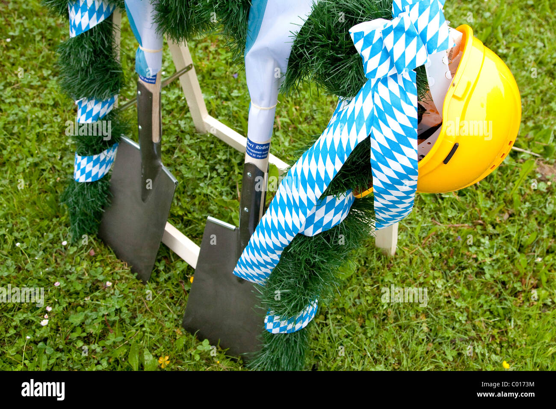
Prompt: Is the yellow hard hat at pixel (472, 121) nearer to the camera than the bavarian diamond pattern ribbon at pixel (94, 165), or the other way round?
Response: yellow hard hat

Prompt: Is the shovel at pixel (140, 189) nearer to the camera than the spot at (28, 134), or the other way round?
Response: shovel at pixel (140, 189)

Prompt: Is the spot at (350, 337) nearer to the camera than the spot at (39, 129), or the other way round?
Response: spot at (350, 337)

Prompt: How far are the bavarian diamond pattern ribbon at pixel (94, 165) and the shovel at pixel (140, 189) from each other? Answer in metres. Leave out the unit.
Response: 0.11

